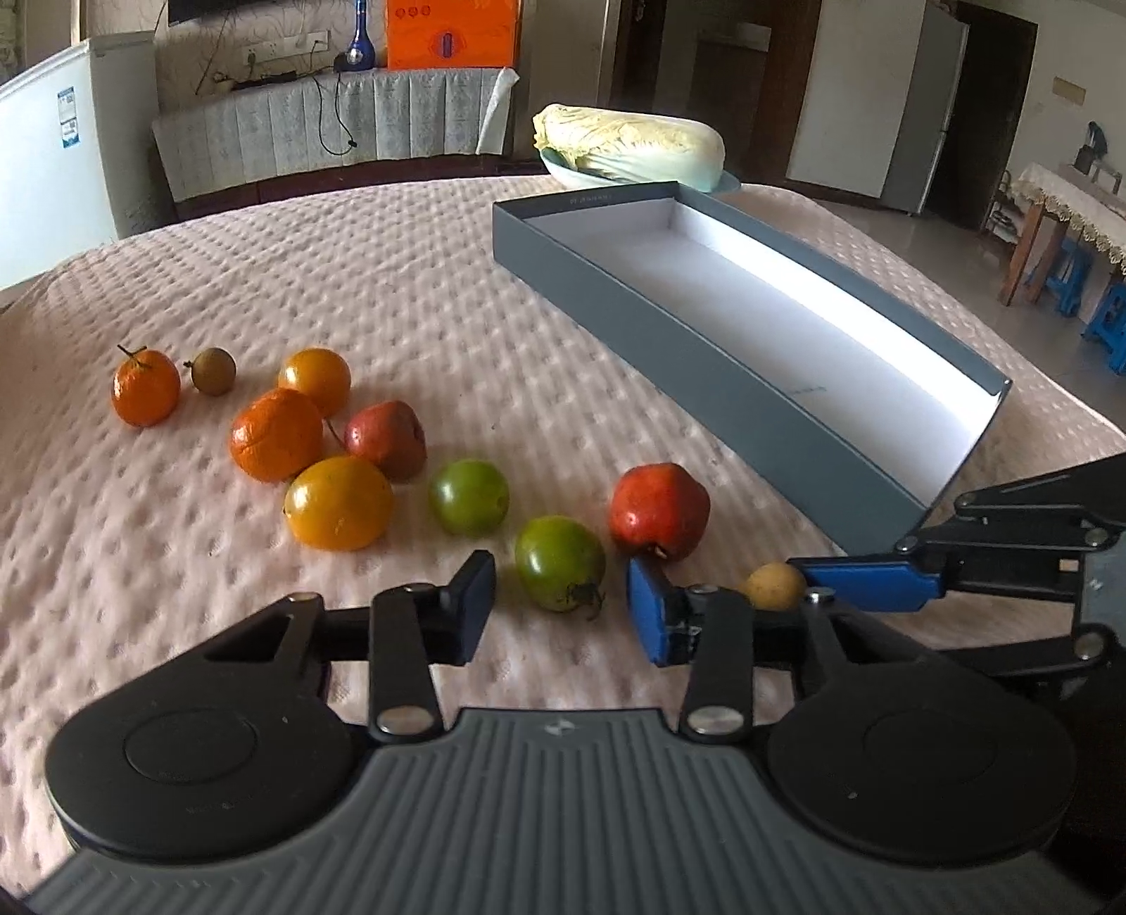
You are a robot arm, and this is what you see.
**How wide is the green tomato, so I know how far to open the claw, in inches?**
around 1.1 inches

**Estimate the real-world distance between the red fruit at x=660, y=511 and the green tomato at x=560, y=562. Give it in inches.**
around 1.4 inches

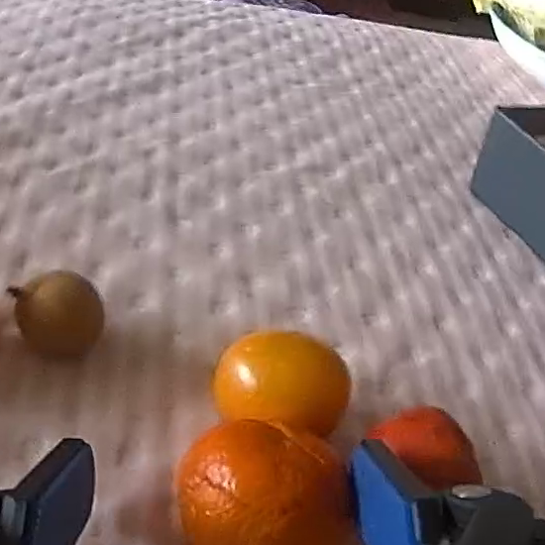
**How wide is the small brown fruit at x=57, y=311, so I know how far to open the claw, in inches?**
around 1.0 inches

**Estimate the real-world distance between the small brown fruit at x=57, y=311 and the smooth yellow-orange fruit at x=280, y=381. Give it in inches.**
around 2.5 inches

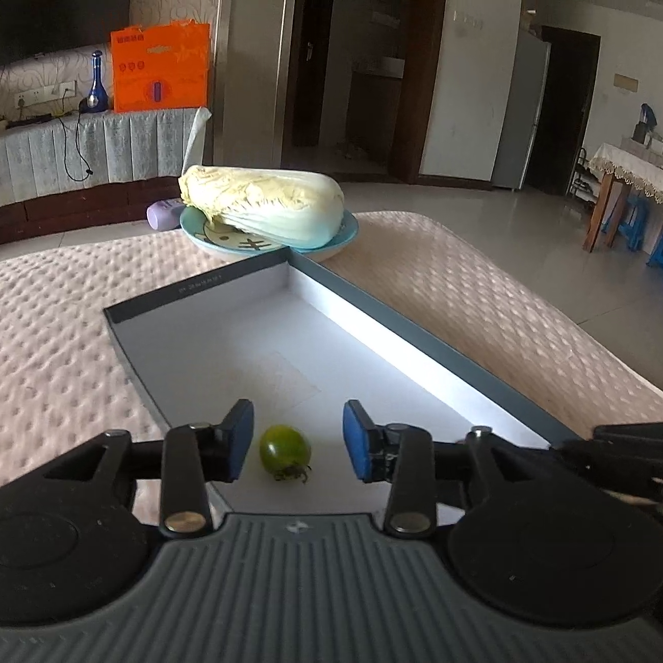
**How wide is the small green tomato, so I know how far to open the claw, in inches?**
around 1.0 inches

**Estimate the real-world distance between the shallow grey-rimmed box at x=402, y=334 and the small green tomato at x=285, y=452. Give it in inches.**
around 5.1 inches

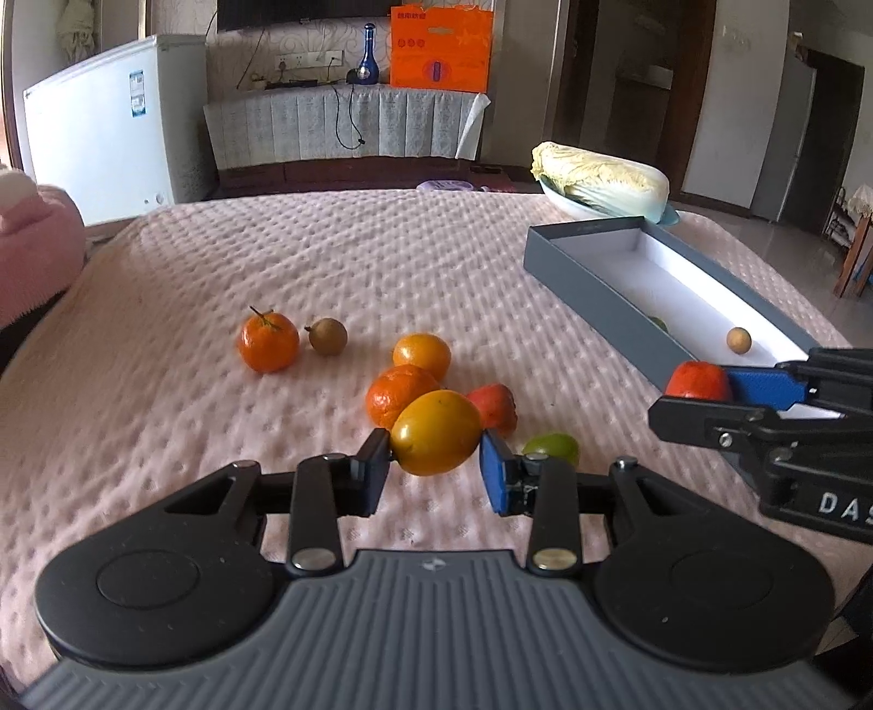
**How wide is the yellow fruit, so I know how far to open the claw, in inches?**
around 1.4 inches

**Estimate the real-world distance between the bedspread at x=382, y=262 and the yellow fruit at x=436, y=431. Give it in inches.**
around 9.6 inches

